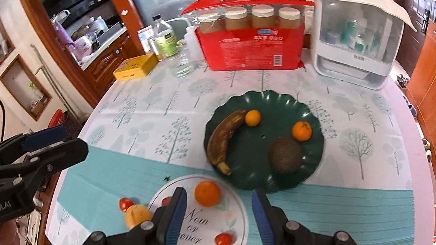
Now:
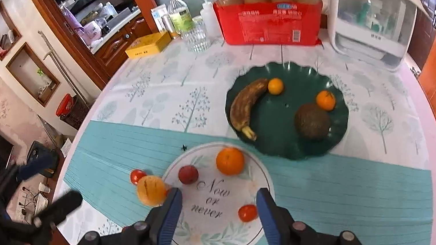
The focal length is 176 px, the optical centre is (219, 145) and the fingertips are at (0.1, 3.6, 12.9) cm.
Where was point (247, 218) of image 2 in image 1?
out of view
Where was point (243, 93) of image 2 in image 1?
[220, 127]
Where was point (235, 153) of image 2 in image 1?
[212, 186]
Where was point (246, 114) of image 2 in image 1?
[222, 149]
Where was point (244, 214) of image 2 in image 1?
[220, 241]
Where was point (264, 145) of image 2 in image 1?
[239, 178]
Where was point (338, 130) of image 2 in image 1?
[313, 161]
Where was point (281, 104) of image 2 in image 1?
[258, 135]
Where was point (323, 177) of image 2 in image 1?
[296, 207]
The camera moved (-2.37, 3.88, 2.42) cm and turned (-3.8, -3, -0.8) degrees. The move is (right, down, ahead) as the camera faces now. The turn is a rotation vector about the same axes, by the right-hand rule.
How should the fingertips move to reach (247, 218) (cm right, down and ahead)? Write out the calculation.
In image 1: out of view, so can't triangulate
Depth ≈ 23.2 cm
Right of the camera ≈ 4.0 cm
Down from the camera ≈ 10.3 cm
Offset = (right, down, depth) - fingertips = (4.0, 10.3, 23.2) - (0.1, 3.6, 12.9) = (3.9, 6.7, 10.3) cm
Would closing now pinch that exact spot? no
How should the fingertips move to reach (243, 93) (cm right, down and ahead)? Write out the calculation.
In image 1: (220, 127)
Lens distortion: too large to triangulate
Depth ≈ 31.4 cm
Right of the camera ≈ 4.5 cm
Down from the camera ≈ -9.7 cm
Offset = (right, down, depth) - fingertips = (4.5, -9.7, 31.4) - (0.1, 3.6, 12.9) = (4.4, -13.3, 18.5) cm
Would closing now pinch that exact spot? no
